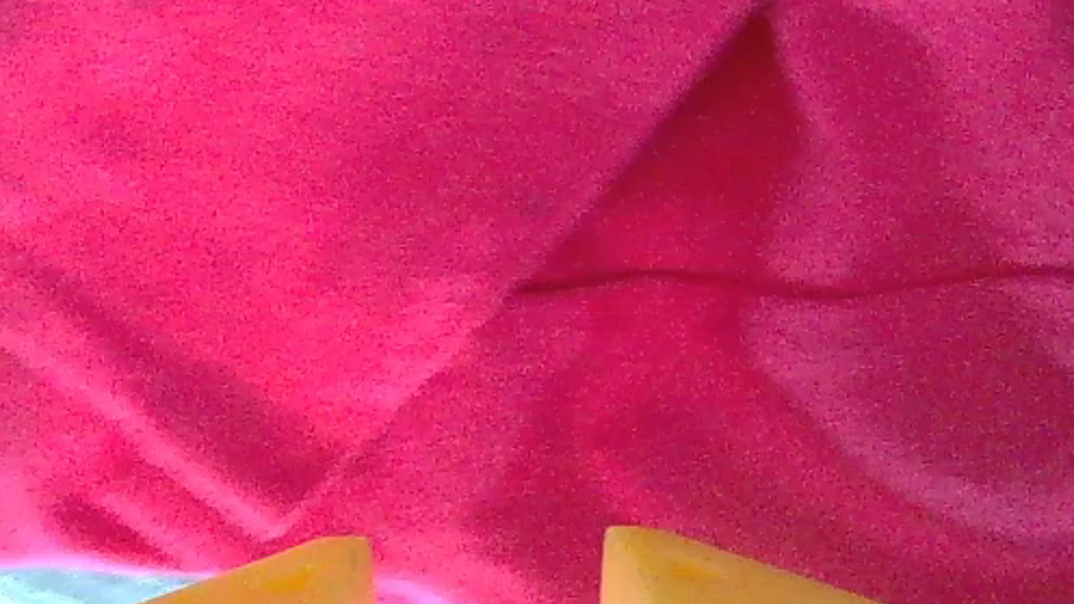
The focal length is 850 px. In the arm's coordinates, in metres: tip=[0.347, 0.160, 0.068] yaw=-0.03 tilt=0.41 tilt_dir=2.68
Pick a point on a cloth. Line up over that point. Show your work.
Cloth: at (473, 152)
Going straight down, the gripper lands at: (589, 403)
Error right in the picture ≈ -0.018 m
Error up in the picture ≈ 0.039 m
Picture right, in the arm's axes = (cos(yaw), sin(yaw)) = (cos(-0.03), sin(-0.03)) = (1.000, -0.030)
Picture up, in the arm's axes = (-sin(yaw), cos(yaw)) = (0.030, 1.000)
Move = error right × picture right + error up × picture up = -0.018 × (1.000, -0.030) + 0.039 × (0.030, 1.000) = (-0.017, 0.040) m
New position = tip + move = (0.347, 0.160) + (-0.017, 0.040) = (0.330, 0.200) m
Length of the move = √((-0.017)² + 0.040²) = 0.043 m
Lined up before moving (within 0.02 m)? 0.043 ≥ 0.02, so no
